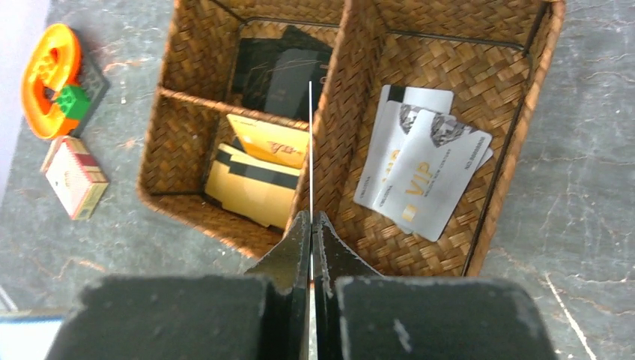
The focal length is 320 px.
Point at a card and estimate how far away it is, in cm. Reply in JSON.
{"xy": [444, 148], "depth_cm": 23.5}
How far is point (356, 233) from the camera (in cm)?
26.2
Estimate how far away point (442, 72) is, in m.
0.240
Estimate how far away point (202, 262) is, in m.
0.341
